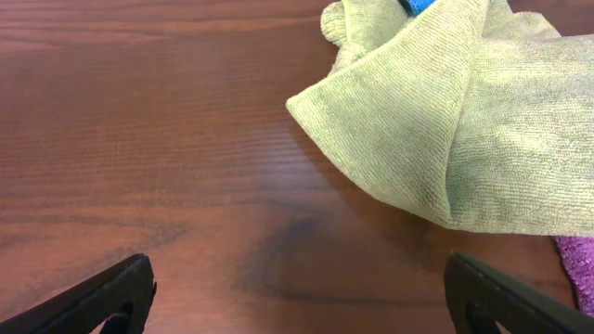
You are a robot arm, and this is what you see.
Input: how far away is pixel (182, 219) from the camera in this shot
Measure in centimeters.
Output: 19.0 centimeters
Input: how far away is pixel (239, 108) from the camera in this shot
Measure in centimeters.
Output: 22.9 centimeters
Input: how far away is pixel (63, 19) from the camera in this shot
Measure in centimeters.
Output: 28.7 centimeters
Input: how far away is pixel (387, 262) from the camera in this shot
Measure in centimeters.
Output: 17.4 centimeters
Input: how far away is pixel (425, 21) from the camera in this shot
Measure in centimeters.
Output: 20.2 centimeters
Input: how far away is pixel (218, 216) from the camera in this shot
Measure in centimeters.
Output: 19.0 centimeters
